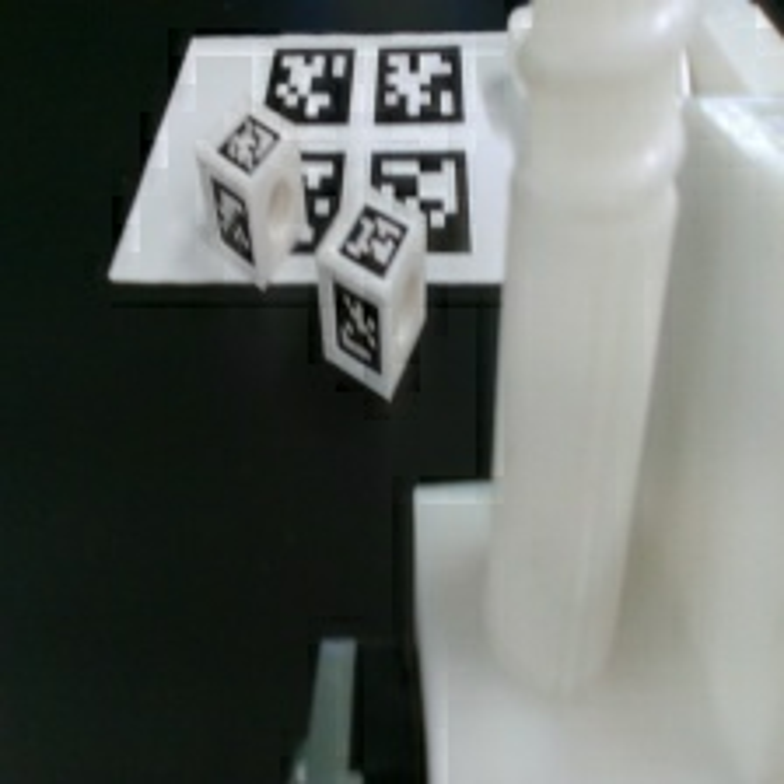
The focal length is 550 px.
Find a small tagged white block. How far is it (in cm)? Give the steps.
Location: (372, 260)
Edge pixels: (320, 295), (425, 295)
Apparent size = 425 - 320 = 105 px
Real size ≈ 4.1 cm
Distance from the camera = focal length · real size / apparent size = 550 · 4.1 / 105 = 21.5 cm
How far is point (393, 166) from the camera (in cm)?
27.6
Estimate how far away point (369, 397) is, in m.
0.213
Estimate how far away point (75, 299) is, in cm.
24.2
